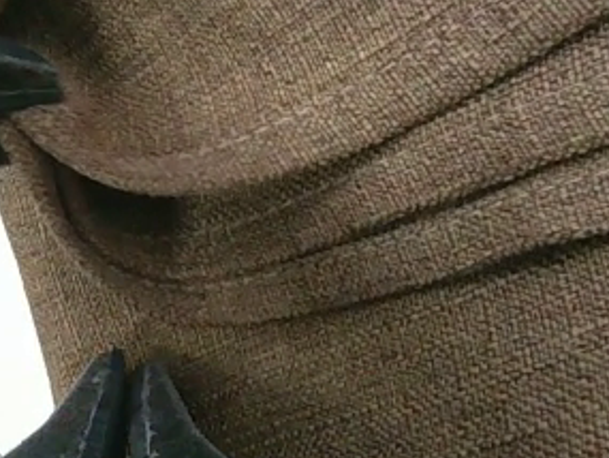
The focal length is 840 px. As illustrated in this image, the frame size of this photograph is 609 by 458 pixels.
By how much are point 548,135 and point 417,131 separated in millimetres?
16

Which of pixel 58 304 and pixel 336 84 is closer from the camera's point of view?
pixel 336 84

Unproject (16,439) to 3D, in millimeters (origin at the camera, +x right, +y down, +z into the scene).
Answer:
(-63, 46, 174)

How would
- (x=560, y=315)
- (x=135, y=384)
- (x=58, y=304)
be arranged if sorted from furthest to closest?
(x=58, y=304)
(x=135, y=384)
(x=560, y=315)

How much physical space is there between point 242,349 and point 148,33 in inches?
2.09

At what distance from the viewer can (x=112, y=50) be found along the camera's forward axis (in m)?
0.14

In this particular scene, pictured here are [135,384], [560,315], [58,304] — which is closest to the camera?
[560,315]

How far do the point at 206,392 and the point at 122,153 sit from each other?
0.04 metres

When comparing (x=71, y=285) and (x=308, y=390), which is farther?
(x=71, y=285)

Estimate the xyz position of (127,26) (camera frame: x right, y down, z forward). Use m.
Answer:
(-0.029, -0.033, 0.136)

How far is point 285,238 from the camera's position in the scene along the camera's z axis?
0.13 m

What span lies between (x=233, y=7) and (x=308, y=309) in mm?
47

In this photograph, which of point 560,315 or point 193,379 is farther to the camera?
point 193,379

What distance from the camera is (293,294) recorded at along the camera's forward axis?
12.8 centimetres

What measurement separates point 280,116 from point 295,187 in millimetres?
11

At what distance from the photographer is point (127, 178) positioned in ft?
0.44

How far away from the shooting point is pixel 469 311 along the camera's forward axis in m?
0.12

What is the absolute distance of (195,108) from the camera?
132 mm

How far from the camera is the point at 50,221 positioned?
0.464 ft

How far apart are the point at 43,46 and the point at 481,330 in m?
0.09

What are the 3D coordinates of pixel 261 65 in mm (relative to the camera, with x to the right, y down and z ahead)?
(-7, -24, 127)

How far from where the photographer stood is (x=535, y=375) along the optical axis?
11.0 centimetres

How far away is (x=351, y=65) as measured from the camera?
118mm
